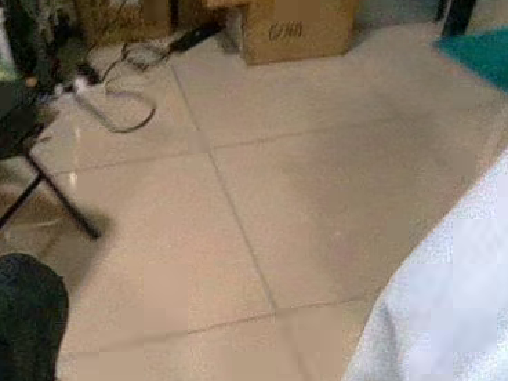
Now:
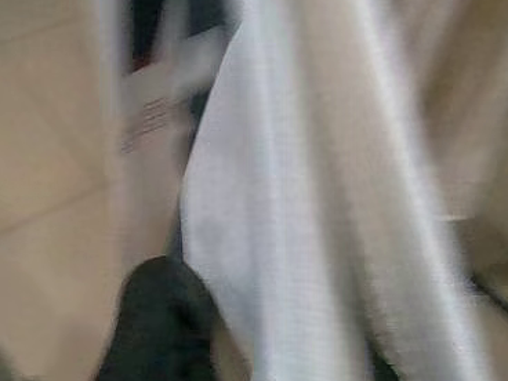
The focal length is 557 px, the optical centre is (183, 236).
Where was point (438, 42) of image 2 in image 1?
out of view
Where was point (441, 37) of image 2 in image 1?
out of view
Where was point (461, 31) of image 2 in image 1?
out of view
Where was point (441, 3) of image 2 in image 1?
out of view
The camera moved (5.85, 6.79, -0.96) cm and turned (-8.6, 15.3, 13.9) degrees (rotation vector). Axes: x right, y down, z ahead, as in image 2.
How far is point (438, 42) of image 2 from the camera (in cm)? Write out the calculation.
Same point in image 1: out of view, so can't triangulate
Depth by eye ≈ 59.5 cm
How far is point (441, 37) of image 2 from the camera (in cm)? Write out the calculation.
Same point in image 1: out of view, so can't triangulate
Depth by eye ≈ 59.0 cm
